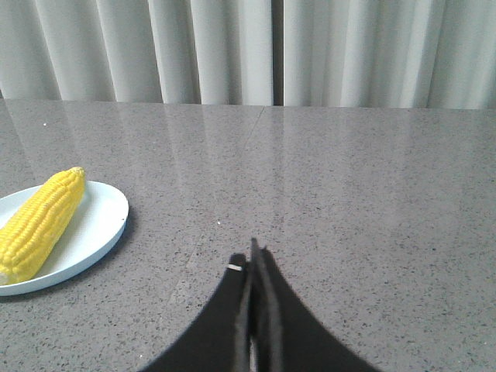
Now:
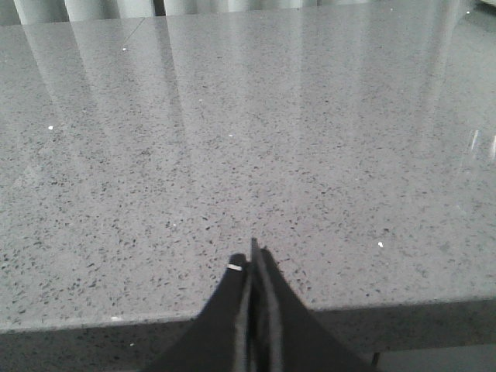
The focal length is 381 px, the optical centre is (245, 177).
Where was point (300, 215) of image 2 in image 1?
out of view
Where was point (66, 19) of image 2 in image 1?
[198, 101]
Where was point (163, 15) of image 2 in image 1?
[280, 105]
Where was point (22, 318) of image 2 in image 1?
out of view
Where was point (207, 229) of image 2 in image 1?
out of view
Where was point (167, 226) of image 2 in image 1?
out of view
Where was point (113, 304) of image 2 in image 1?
out of view
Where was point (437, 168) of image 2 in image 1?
out of view
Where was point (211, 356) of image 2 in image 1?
on the gripper
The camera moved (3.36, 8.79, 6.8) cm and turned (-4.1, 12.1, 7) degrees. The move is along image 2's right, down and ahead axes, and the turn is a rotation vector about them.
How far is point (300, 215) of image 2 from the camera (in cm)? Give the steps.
Same point in image 1: out of view, so can't triangulate
Depth by eye ≈ 21.9 cm
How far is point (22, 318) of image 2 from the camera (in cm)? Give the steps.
Same point in image 1: out of view, so can't triangulate
Depth by eye ≈ 17.1 cm
